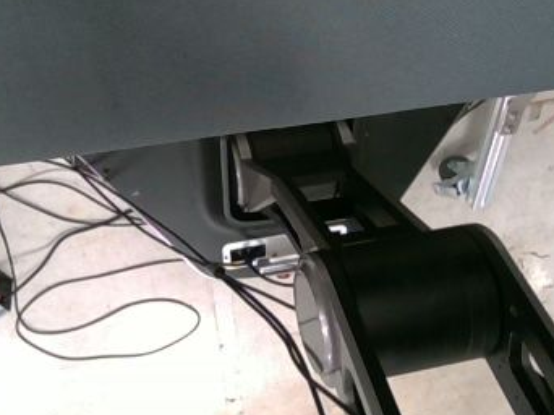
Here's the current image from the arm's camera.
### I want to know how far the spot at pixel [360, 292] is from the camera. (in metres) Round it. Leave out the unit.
0.27

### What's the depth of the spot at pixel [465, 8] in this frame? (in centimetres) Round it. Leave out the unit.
23

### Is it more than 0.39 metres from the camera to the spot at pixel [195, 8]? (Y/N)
N

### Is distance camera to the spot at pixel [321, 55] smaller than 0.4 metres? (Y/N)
Y

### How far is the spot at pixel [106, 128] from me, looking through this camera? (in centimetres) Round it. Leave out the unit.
22

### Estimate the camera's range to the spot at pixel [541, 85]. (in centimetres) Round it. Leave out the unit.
26

